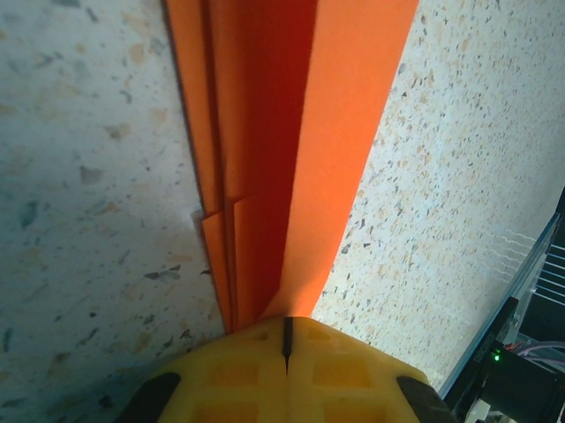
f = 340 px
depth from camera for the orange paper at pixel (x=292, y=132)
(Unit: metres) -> Roughly 0.06 metres
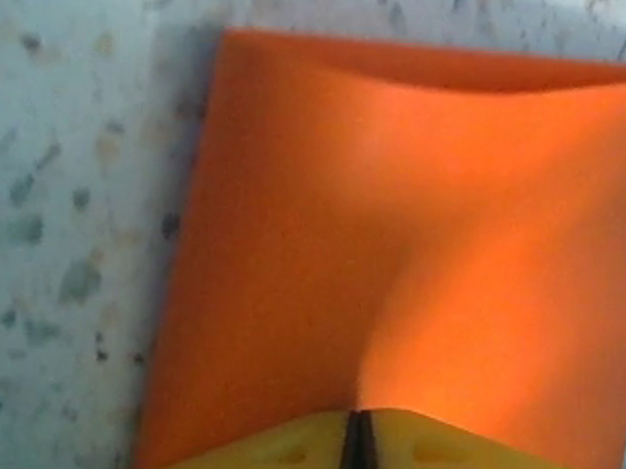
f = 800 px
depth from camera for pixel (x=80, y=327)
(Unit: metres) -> Roughly 0.07 metres
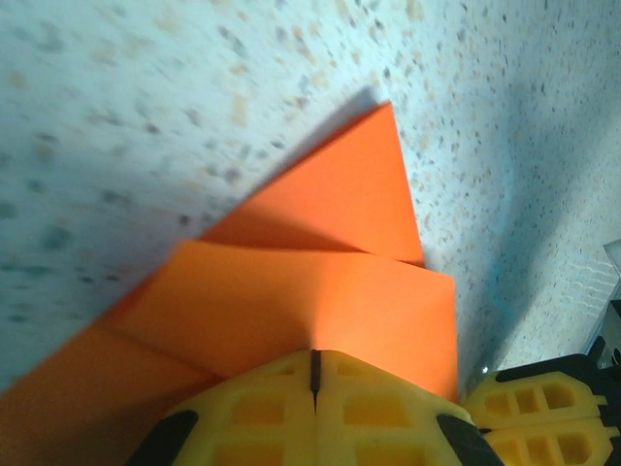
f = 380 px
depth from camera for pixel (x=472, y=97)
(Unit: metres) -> Roughly 0.12 metres
